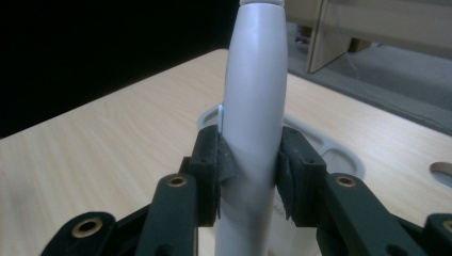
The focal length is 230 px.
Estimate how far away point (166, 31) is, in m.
0.840
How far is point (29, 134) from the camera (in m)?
0.407
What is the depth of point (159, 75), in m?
0.544
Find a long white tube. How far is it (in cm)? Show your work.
Pixel: (256, 74)
Edge pixels: (223, 125), (280, 131)
Span in the image = sqrt((280 - 223)^2 + (131 - 125)^2) = 57 px
Physical span: about 2.3 cm
Distance from the camera = focal length * physical span / span in the image = 230 * 2.3 / 57 = 9.3 cm
